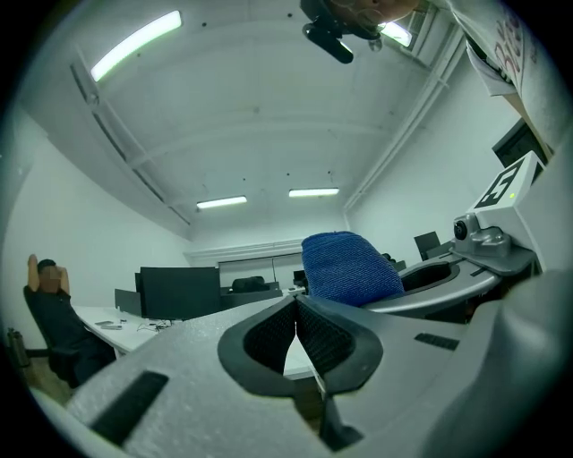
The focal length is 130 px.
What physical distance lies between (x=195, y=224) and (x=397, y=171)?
5.601m

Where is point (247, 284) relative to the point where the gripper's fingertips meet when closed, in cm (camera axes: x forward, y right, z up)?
(149.3, -56.0, -63.9)

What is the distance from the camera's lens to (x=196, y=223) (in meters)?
3.872

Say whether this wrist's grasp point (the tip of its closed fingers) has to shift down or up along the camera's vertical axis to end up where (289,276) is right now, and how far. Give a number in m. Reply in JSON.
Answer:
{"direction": "down", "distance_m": 1.344}

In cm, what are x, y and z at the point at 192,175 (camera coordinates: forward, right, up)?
(250.0, -220.2, 120.2)

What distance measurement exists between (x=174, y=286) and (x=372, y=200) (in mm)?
3858

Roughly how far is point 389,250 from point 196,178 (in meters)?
4.683

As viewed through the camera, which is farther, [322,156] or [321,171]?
[321,171]

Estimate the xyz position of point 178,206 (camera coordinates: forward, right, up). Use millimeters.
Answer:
(3207, -3234, 677)

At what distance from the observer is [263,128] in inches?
73.53

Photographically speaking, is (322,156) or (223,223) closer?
(322,156)

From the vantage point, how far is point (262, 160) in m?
2.553

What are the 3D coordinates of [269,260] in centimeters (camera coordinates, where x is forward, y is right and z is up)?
(396.8, -66.1, -93.8)

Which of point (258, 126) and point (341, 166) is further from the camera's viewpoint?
point (341, 166)

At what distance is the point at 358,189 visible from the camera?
299.4cm

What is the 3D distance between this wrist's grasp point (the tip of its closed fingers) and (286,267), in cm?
398.6

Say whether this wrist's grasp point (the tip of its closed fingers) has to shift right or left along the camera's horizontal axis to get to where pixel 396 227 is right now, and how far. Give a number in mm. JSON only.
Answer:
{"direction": "right", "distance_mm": 2218}

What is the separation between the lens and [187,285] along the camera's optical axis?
0.724m

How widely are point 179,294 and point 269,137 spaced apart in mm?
2518

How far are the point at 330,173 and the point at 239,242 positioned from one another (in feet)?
10.206

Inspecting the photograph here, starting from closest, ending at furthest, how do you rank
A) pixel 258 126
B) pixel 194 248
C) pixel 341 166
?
pixel 258 126, pixel 341 166, pixel 194 248

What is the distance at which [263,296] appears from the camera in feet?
2.963

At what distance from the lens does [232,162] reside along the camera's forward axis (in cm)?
244.9

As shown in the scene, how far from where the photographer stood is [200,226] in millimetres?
3847

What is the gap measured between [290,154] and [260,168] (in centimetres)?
72.8

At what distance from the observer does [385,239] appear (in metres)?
2.786

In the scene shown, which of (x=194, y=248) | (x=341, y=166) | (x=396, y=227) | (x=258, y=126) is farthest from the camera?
(x=194, y=248)
